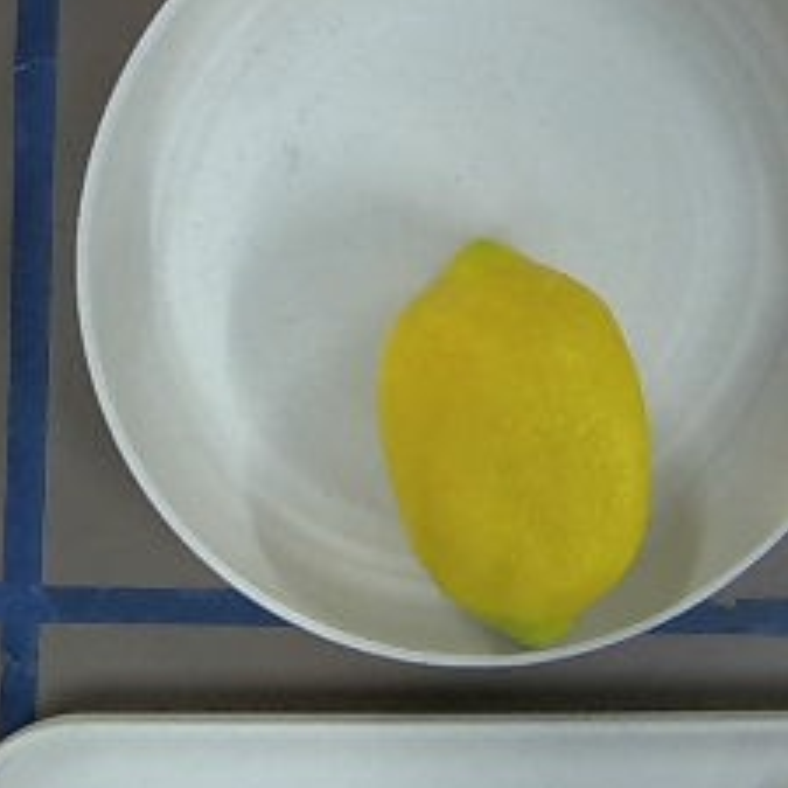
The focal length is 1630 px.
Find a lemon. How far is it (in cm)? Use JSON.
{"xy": [516, 432], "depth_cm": 35.5}
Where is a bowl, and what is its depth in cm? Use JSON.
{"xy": [537, 43], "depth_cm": 39.5}
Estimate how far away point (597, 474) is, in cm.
35.3
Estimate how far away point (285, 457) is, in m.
0.407
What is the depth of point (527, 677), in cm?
42.8
